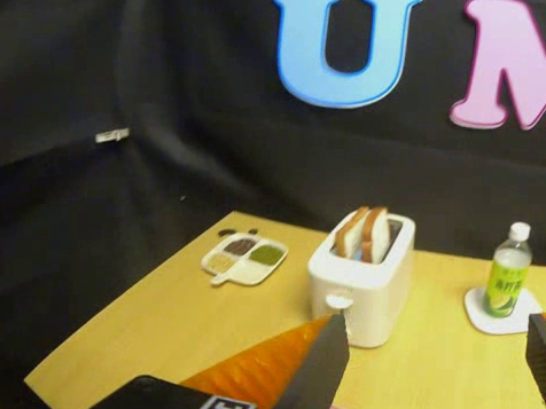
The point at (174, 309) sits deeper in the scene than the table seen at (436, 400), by 282 mm.
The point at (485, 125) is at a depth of 678 mm.
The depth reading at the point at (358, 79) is 769 mm.
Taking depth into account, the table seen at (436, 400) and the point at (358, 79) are 725 mm apart.
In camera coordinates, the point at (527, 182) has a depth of 685 mm.
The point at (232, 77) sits 927 mm from the camera.
